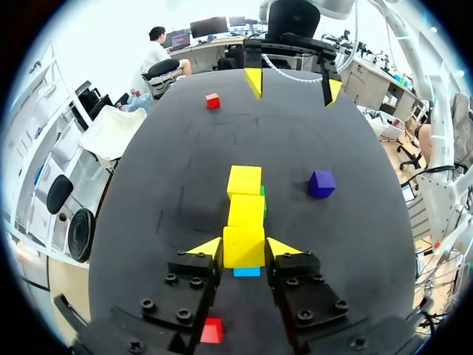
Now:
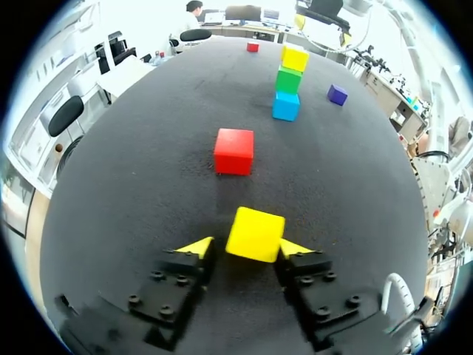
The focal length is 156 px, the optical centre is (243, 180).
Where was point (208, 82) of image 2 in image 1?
[166, 214]
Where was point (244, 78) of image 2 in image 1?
[203, 194]
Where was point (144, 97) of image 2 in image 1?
[119, 238]
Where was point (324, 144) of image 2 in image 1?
hidden
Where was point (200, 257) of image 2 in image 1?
on the gripper
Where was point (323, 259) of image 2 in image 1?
on the gripper
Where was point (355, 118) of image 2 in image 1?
[344, 208]
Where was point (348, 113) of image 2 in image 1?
[335, 205]
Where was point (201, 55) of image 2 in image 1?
[156, 137]
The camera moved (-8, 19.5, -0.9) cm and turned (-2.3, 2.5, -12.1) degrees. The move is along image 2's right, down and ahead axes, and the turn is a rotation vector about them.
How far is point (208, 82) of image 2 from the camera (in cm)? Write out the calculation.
Match in image 1: (166, 214)
Lens distortion: too large to triangulate
Estimated depth ≈ 23.5 cm
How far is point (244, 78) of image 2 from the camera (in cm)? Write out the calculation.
Match in image 1: (203, 194)
Lens distortion: too large to triangulate
Estimated depth ≈ 25.3 cm
